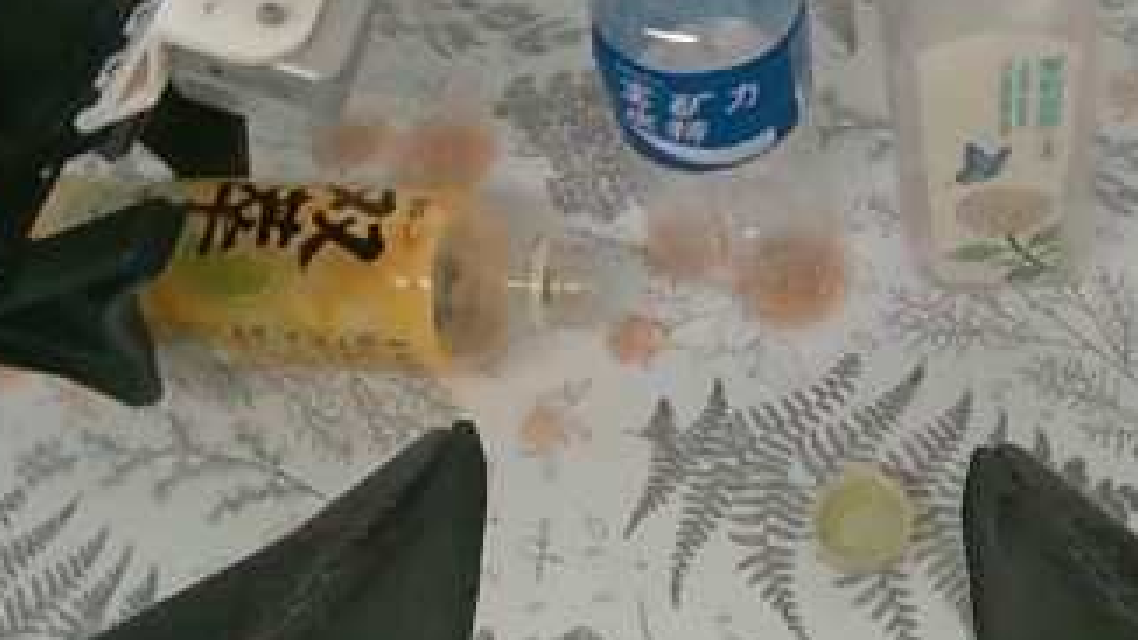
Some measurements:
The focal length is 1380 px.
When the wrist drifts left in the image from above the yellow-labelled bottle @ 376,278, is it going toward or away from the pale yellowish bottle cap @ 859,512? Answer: away from
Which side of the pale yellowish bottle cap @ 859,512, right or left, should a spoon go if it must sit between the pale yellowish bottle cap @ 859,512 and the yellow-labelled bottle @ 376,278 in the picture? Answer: left
